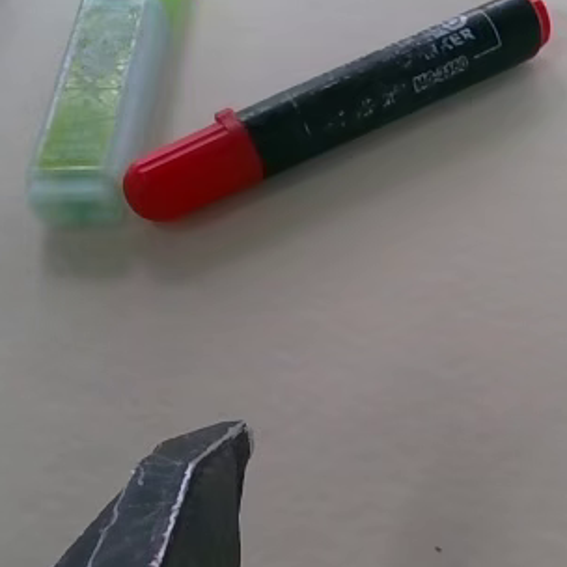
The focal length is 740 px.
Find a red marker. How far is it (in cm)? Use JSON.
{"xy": [256, 142], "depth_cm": 19.4}
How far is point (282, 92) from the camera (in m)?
0.200
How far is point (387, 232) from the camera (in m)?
0.194
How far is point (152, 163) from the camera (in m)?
0.187
